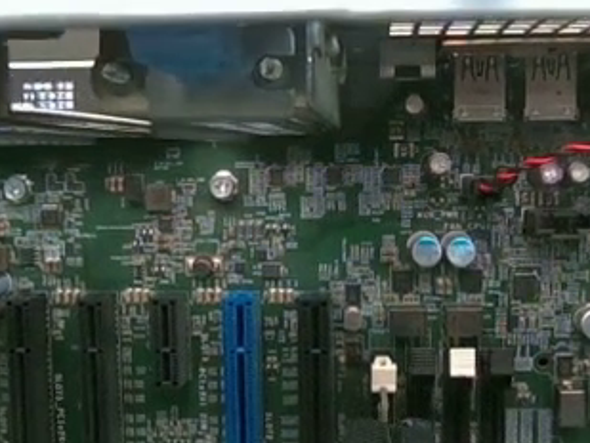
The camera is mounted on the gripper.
Q: Answer this for the image: the spot at (189, 266) closer to the camera than the spot at (270, 105)? Yes or no?
A: No.
Q: How far is the spot at (270, 105) from the spot at (562, 430)?
A: 15.3 centimetres.
Q: How far does the spot at (562, 430) lie from the point of view of this shot?
A: 20.9 centimetres.
Q: The spot at (291, 2) and the spot at (495, 264): which one is nearer to the camera?
A: The spot at (291, 2).
Q: How far from the camera would you say the spot at (205, 142) is?
A: 21.2 centimetres.
Q: What's the distance to the spot at (543, 119) from the camera position?
A: 18.8 centimetres.
Q: From the spot at (189, 266), how far is the spot at (205, 142)?
A: 3.5 centimetres.
